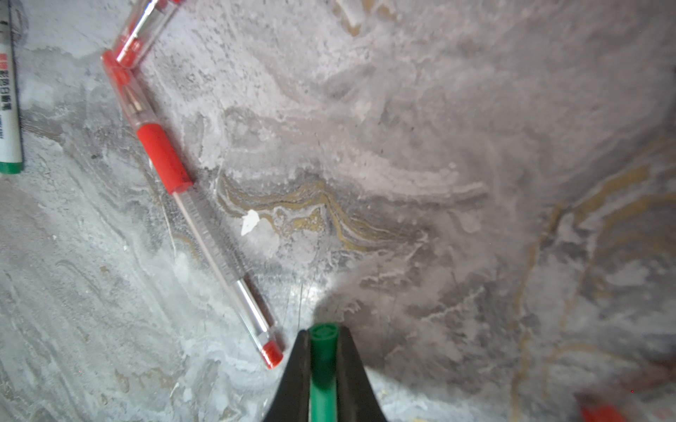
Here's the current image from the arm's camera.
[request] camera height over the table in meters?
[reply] 0.084
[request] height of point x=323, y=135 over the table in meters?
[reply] 0.000
